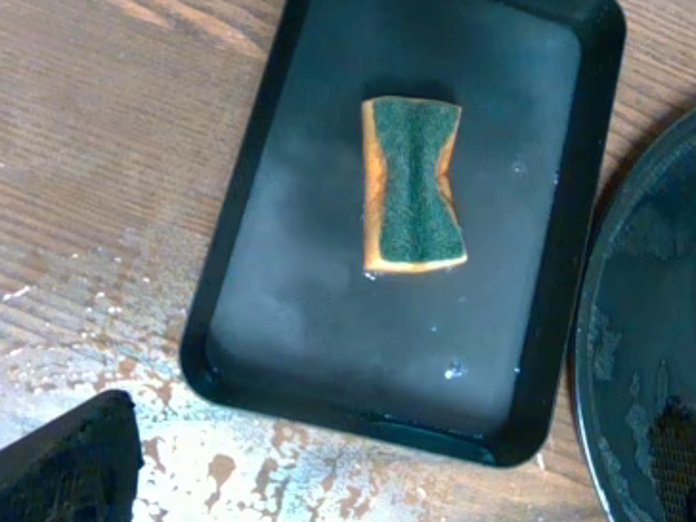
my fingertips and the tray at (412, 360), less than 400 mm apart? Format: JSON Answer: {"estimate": true}
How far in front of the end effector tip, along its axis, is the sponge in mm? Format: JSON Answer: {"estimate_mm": 214}
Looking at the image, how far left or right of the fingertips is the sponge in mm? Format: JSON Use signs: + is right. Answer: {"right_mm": 8}
